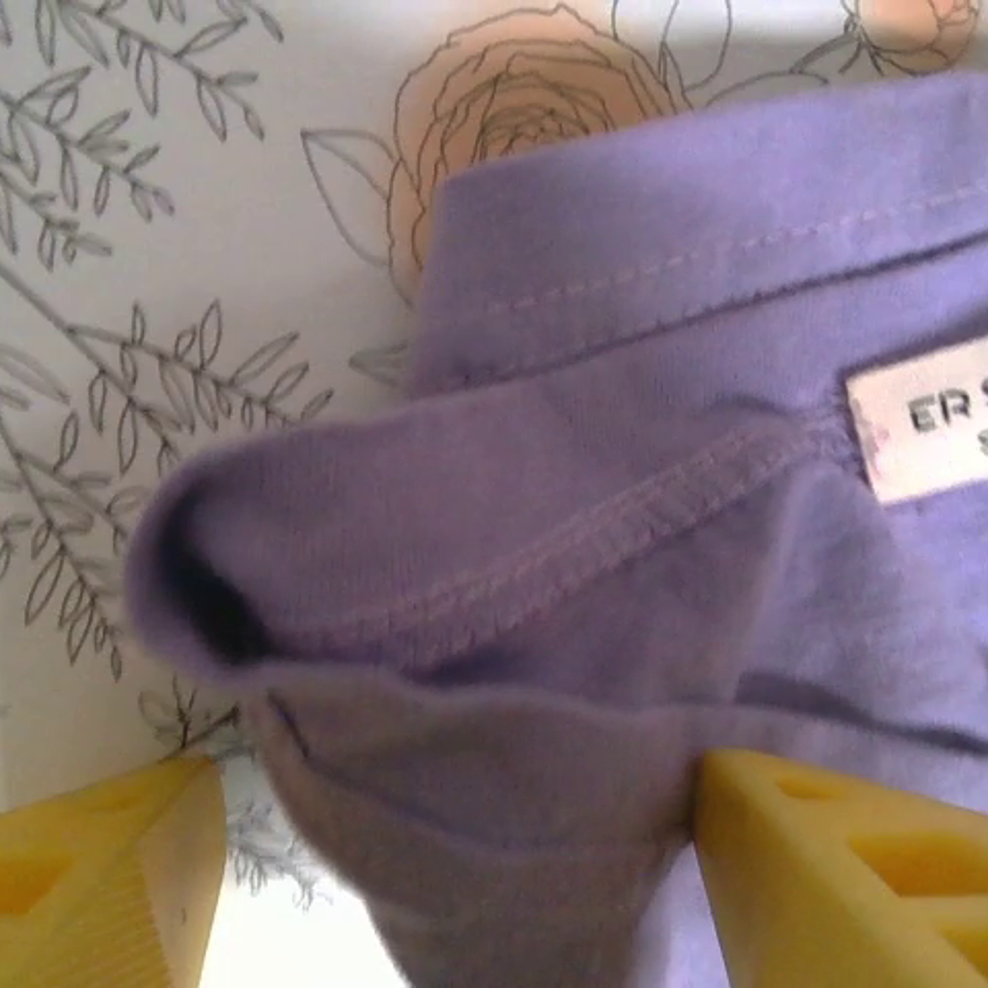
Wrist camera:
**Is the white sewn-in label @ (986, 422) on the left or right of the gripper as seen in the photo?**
right

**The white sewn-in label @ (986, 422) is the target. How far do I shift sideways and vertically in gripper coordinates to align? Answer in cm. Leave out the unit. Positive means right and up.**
[6.4, 3.8]

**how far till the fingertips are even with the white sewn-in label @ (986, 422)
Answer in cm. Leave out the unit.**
2.2

